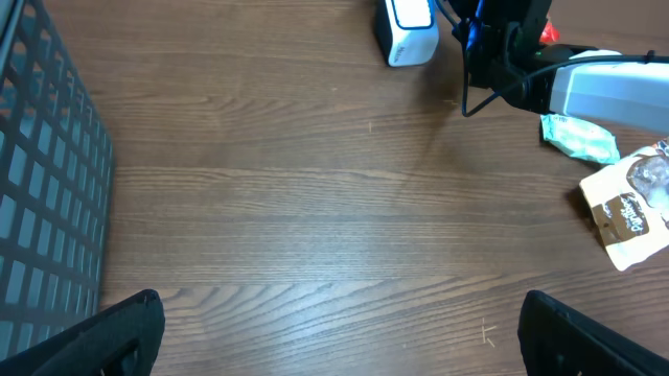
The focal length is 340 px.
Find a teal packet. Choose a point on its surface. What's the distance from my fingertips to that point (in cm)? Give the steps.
Where the fingertips would meet: pixel (332, 308), depth ≈ 9.5 cm
Teal packet: pixel (577, 136), depth ≈ 58.5 cm
Forward = object depth - fingertip depth = 58.5 - 9.5 = 49.0 cm
Right of the fingertips ≈ 42.2 cm
Down from the fingertips ≈ -12.5 cm
Straight-line distance = √(forward² + right² + down²) = √(49.0² + 42.2² + (-12.5)²) = 65.9 cm
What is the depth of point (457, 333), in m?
0.439
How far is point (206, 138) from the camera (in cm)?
48.6
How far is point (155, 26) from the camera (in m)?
0.551
